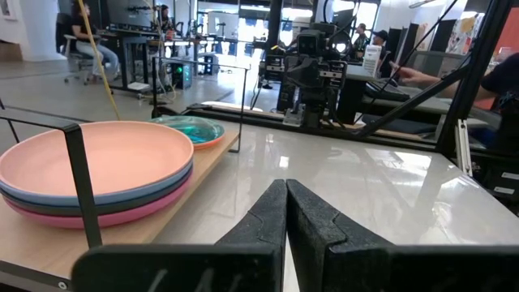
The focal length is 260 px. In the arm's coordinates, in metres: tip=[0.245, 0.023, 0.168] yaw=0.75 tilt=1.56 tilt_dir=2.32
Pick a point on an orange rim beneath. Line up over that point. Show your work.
Orange rim beneath: pixel (203, 146)
Spot straight below the gripper: below the image
Error right in the image: about -0.102 m
Error up in the image: about 0.341 m
Image right, in the arm's axes = (cos(yaw), sin(yaw)) = (cos(0.75), sin(0.75)) = (0.732, 0.682)
Image up, in the arm's axes = (-sin(yaw), cos(yaw)) = (-0.682, 0.732)
Move = error right * image right + error up * image up = -0.102 * (0.732, 0.682) + 0.341 * (-0.682, 0.732) = (-0.307, 0.180) m
Goal = tip + move = (0.245, 0.023) + (-0.307, 0.180) = (-0.062, 0.203) m
Distance to move = sqrt((-0.307)^2 + 0.180^2) = 0.356 m
Lined up before the move (within 0.02 m)? 0.356 >= 0.02, so no
